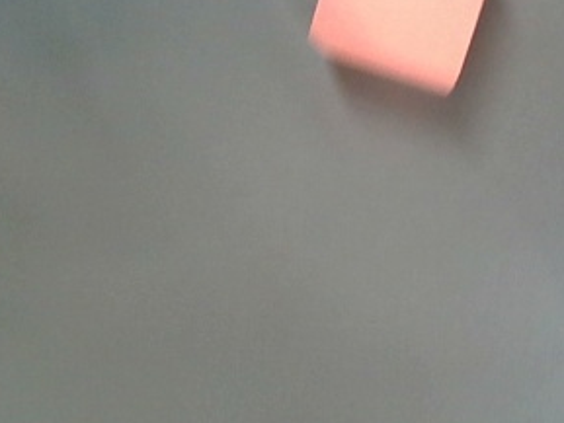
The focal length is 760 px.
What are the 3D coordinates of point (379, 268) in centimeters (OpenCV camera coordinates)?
(4.7, 2.7, 35.7)

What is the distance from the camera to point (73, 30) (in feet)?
1.213

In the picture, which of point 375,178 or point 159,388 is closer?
point 375,178

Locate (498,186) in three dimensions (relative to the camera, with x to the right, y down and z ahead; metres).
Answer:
(0.101, -0.012, 0.343)

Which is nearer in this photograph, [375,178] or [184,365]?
[375,178]

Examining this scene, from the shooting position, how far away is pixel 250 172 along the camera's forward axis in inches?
14.28

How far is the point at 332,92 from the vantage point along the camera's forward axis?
352 millimetres

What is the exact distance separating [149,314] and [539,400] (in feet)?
0.637

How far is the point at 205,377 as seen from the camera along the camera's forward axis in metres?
0.378

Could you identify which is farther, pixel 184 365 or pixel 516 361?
pixel 184 365

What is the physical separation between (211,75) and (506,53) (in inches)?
5.36

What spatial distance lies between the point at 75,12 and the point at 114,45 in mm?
23

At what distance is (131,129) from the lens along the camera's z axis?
37.0 centimetres

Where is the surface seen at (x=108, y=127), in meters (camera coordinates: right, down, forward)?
(-0.080, -0.039, 0.372)

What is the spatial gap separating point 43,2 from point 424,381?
252mm

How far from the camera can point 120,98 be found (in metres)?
0.370

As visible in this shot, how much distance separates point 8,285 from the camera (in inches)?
15.34

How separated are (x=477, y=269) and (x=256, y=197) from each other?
0.110 meters

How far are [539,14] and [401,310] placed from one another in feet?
0.498

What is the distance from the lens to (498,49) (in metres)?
0.336

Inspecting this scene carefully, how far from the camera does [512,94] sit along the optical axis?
0.337 metres
